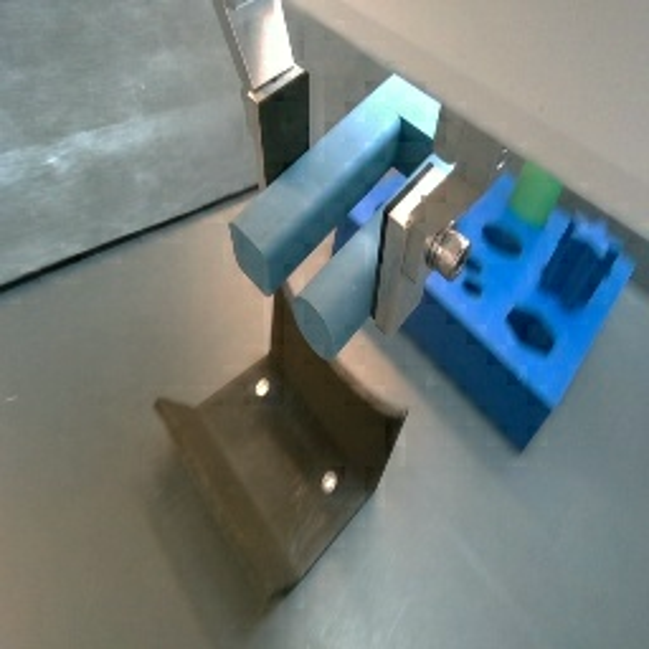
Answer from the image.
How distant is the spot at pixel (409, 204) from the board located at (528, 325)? approximately 30.0 cm
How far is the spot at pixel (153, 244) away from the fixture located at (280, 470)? approximately 22.4 cm
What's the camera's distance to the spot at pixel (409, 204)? approximately 10.6 cm
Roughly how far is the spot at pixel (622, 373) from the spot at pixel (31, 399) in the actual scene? approximately 53.2 cm
